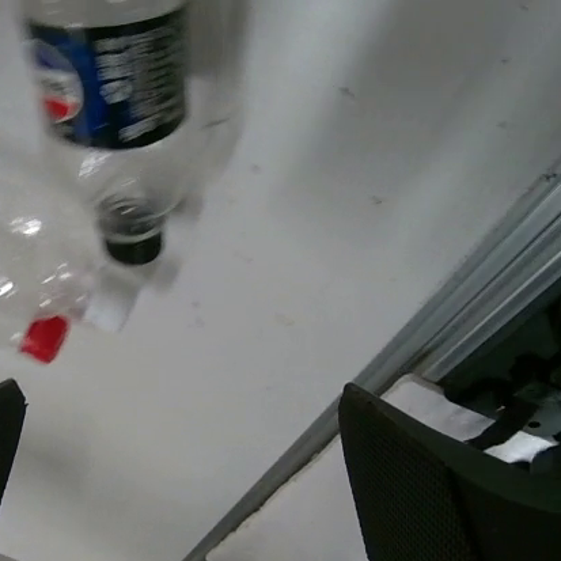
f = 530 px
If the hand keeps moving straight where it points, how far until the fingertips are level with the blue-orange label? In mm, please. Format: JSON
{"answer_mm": 93}
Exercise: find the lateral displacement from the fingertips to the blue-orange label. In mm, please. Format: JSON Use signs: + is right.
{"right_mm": -25}
